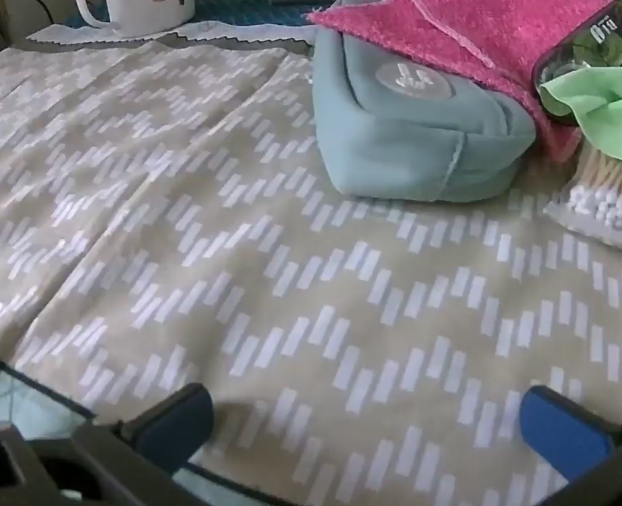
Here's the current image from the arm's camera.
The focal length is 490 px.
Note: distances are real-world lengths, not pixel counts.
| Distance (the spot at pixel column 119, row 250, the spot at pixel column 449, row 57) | 179 mm |
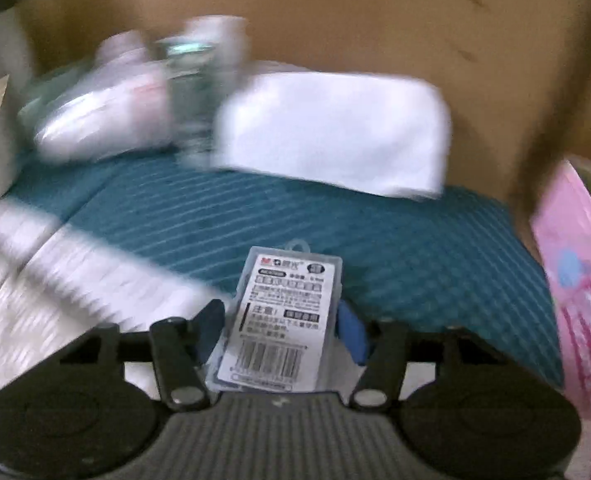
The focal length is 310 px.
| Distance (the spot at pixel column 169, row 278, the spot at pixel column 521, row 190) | 315 mm |
